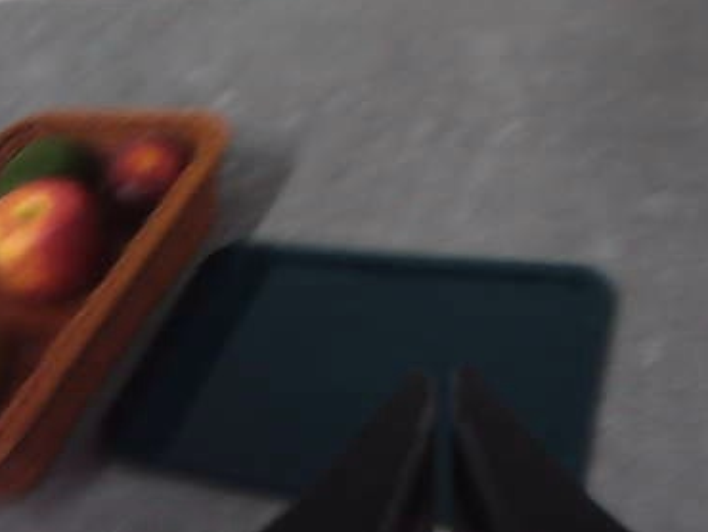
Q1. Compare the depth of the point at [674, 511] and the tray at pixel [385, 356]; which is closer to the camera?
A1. point at [674, 511]

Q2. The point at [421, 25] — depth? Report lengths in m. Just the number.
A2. 0.728

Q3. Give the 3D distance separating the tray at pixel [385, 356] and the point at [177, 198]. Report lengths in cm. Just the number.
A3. 16.4

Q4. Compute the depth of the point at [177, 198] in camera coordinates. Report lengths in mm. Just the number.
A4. 539

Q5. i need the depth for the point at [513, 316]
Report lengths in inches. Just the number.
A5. 18.9

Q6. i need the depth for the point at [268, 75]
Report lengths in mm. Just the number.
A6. 738

